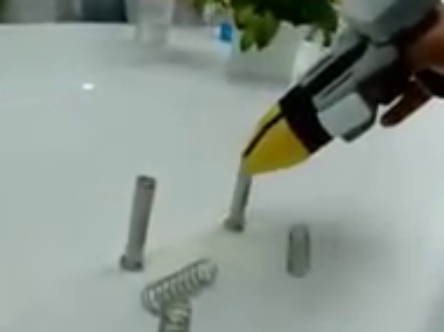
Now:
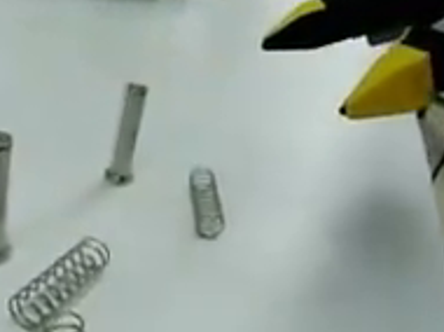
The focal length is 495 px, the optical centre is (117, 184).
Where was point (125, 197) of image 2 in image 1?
[237, 240]
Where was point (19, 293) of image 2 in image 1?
[150, 286]
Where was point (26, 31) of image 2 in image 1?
[170, 107]
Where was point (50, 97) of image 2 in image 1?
[186, 162]
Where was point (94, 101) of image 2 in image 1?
[220, 166]
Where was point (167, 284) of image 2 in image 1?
[257, 299]
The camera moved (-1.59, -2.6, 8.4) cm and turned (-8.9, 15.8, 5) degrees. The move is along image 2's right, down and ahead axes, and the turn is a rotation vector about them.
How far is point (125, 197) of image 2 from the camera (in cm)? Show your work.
Match in image 1: (237, 240)
Lens distortion: small
Corrected for the turn = (237, 240) rotated by (8.9, -15.8, -5) degrees = (99, 158)
Parallax in y = 158 − 197 = -39 px
Pixels from centre = 158 − 184 = -26 px
Depth = (focal length × move down − pixels from centre × move ahead) ÷ parallax = (495 × (-2.6) − (-26) × 8.4) ÷ (-39) = (-1287 − (-218.4)) ÷ (-39) = -1068.6 ÷ (-39) = 27.4 cm
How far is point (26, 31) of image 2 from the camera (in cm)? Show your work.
Match in image 1: (170, 107)
Lens distortion: too large to triangulate
Depth by eye ≈ 54.0 cm
